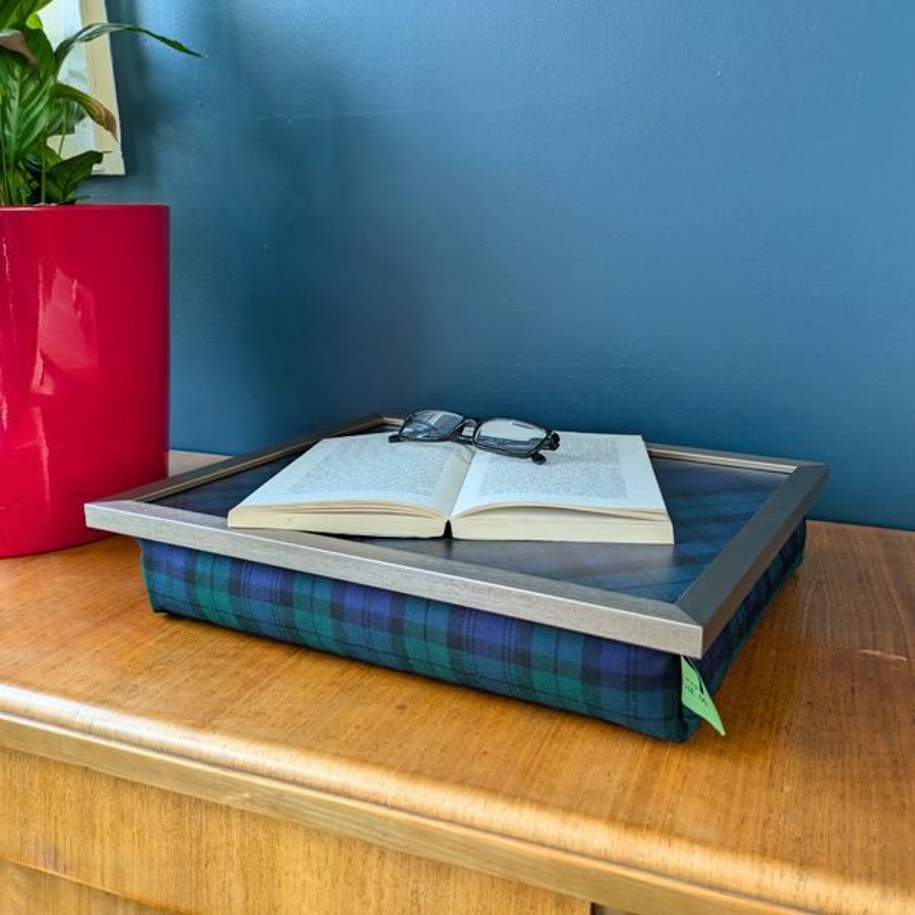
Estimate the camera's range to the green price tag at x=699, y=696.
Looks like 673 mm.
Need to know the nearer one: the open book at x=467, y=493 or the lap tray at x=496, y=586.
The lap tray is closer to the camera.
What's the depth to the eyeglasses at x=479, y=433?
About 942 mm.
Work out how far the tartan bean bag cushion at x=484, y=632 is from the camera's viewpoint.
About 725 mm.
